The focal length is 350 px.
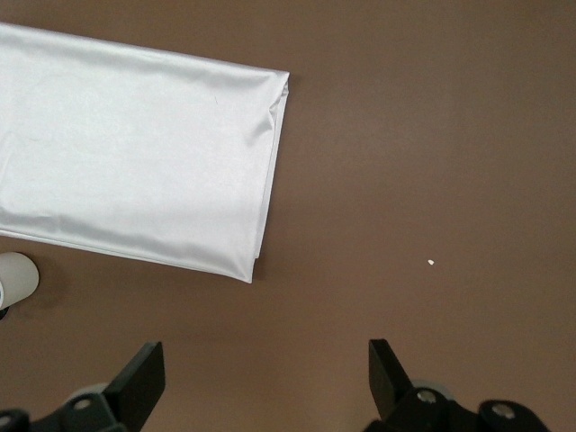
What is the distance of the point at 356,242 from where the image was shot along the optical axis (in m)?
0.591

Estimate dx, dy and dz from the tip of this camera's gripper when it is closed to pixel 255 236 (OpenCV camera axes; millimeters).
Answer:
(-48, -28, 425)

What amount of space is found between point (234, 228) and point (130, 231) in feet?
0.594

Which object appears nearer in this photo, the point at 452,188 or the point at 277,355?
the point at 452,188

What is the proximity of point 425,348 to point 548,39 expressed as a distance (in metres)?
0.538

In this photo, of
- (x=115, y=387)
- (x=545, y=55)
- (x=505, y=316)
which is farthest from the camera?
(x=505, y=316)

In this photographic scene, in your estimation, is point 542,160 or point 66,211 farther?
point 66,211

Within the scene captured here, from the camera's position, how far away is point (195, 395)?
643 mm

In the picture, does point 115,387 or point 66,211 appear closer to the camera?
point 115,387

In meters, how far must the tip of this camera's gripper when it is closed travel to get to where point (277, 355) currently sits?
0.498

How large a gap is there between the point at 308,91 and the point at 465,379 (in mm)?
571

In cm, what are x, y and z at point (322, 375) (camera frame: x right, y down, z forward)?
(5.9, 28.6, 62.6)

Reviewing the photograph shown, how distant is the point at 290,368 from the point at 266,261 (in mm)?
203

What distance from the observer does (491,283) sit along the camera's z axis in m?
0.591

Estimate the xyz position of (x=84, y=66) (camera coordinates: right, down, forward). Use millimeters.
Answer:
(-339, -249, 568)

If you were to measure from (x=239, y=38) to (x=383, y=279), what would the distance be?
464mm

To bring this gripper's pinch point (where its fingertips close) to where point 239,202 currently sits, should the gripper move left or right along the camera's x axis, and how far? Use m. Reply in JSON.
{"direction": "left", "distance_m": 0.073}

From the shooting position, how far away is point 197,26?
0.555 m

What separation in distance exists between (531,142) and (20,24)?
854mm

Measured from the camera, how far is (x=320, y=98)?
22.15 inches

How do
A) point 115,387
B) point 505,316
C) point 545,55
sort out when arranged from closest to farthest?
point 115,387
point 545,55
point 505,316

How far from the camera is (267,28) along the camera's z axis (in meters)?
0.551

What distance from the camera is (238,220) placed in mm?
589

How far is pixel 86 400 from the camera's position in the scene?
0.103 m

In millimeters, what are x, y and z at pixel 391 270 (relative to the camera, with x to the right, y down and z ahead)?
(173, 91, 595)

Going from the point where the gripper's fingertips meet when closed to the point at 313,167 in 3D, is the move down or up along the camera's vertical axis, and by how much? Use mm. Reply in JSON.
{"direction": "up", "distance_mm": 142}

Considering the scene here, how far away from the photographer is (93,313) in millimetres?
630
